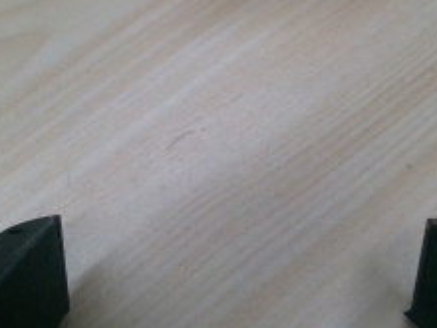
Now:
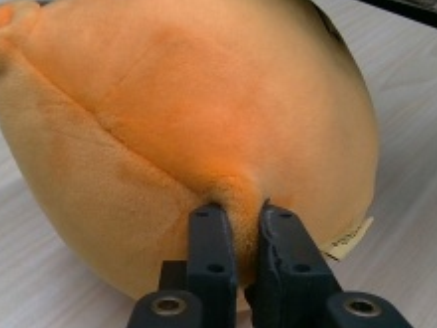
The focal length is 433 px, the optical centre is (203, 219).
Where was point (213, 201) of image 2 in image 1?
out of view
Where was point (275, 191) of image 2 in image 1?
out of view
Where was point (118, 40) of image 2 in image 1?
out of view
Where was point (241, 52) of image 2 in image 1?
out of view
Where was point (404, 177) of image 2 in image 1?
out of view
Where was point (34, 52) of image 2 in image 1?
out of view
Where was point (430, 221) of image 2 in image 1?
out of view
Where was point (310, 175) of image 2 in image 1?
out of view
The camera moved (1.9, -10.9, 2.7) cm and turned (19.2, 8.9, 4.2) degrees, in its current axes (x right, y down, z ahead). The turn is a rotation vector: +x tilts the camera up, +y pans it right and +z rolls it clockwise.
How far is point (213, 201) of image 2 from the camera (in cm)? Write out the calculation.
Match in image 1: out of view, so can't triangulate
Depth by eye ≈ 10.0 cm
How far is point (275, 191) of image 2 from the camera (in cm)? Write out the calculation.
Match in image 1: out of view, so can't triangulate
Depth by eye ≈ 10.6 cm
